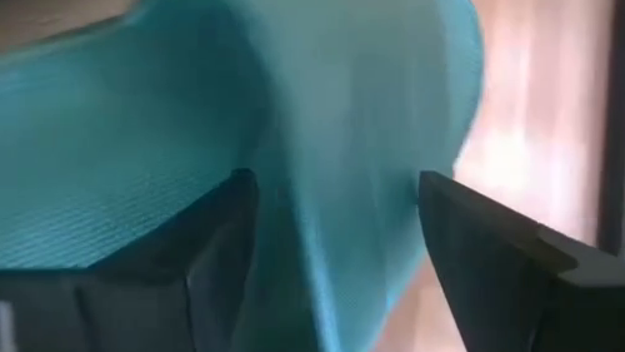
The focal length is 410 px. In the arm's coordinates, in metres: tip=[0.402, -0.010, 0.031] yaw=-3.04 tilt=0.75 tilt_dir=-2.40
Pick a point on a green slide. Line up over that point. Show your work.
Green slide: pixel (129, 105)
Going straight down, the gripper lands at: (263, 192)
Offset right in the picture: about -0.048 m
Offset up in the picture: about 0.025 m
Picture right, in the arm's axes = (cos(yaw), sin(yaw)) = (cos(-3.04), sin(-3.04)) = (-0.995, -0.101)
Picture up, in the arm's axes = (-sin(yaw), cos(yaw)) = (0.101, -0.995)
Move = offset right * picture right + offset up * picture up = -0.048 * (-0.995, -0.101) + 0.025 * (0.101, -0.995) = (0.050, -0.020) m
Goal = tip + move = (0.402, -0.010) + (0.050, -0.020) = (0.452, -0.030) m
Length of the move = sqrt(0.050^2 + (-0.020)^2) = 0.054 m
Lined up to begin with (within 0.02 m)? 0.054 >= 0.02, so no
